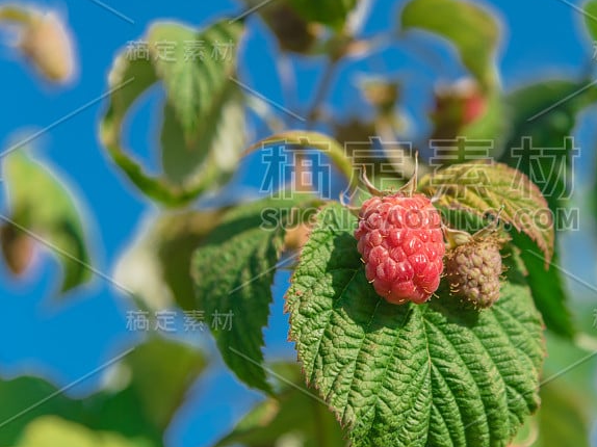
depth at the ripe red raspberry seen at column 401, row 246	261 mm
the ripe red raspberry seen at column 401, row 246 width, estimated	16 mm
